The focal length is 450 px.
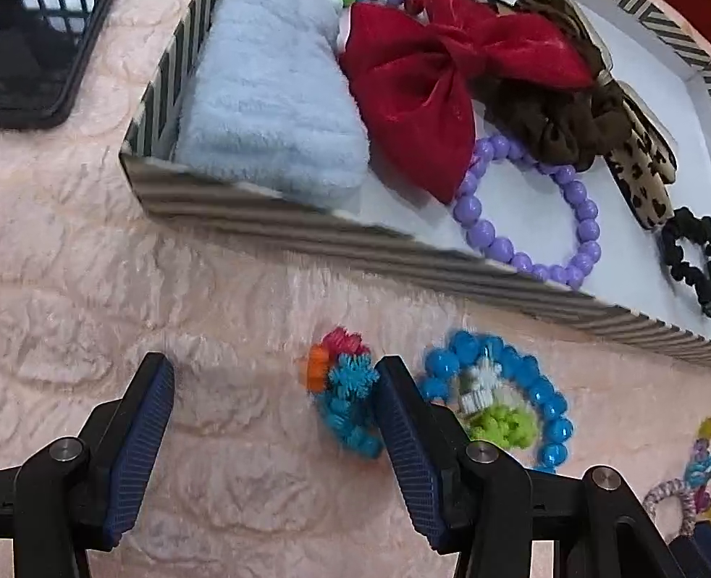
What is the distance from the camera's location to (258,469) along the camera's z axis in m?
0.119

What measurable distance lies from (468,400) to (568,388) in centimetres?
5.5

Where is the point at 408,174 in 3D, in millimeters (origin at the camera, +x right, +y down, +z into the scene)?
(17, -35, 134)

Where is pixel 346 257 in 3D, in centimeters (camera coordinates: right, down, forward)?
(-0.3, -0.9, 12.9)

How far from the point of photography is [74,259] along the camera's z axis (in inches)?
4.43

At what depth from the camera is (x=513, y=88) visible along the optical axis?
0.506 feet

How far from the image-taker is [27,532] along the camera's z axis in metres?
0.048

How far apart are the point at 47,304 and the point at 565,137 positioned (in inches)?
7.38

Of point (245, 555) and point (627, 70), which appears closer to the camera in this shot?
point (245, 555)

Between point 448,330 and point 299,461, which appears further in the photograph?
point 448,330

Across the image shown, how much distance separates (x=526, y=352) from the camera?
152 mm

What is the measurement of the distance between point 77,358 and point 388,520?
0.105m

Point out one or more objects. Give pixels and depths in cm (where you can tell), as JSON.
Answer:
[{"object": "spiky turquoise bracelet", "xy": [345, 395]}, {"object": "black phone", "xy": [31, 11], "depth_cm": 11.7}, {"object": "red bow", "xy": [421, 75], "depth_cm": 13.4}, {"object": "blue bead bracelet", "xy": [515, 403]}, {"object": "purple bead bracelet", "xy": [529, 214]}, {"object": "striped tray", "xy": [421, 250], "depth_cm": 11.2}]

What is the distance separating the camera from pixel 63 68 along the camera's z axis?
0.118 metres

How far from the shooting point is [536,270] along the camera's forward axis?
0.152 m

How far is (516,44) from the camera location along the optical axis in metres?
0.145

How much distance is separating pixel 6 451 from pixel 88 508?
66 millimetres

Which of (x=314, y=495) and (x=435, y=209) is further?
(x=435, y=209)
